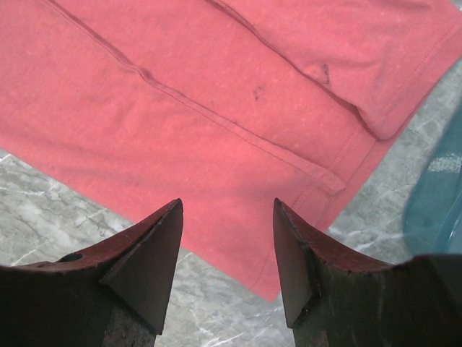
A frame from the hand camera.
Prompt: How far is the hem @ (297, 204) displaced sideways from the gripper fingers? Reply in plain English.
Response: Centering the tool tip on the hem @ (297, 204) calls for a sideways translation of 0.057 meters to the right.

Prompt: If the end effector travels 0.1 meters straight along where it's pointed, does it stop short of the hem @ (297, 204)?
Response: no

